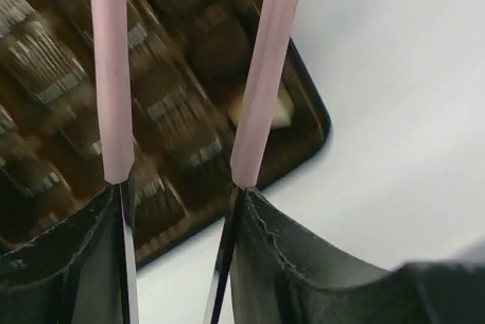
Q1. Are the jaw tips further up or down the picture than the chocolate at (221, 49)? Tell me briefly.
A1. The jaw tips are further down in the picture.

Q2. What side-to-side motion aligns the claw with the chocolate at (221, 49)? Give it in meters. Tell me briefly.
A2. 0.020 m right, approximately.

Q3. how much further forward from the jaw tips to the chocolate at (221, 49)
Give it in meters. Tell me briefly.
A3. About 0.093 m, forward only.

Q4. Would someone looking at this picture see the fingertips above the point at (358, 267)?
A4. Yes.

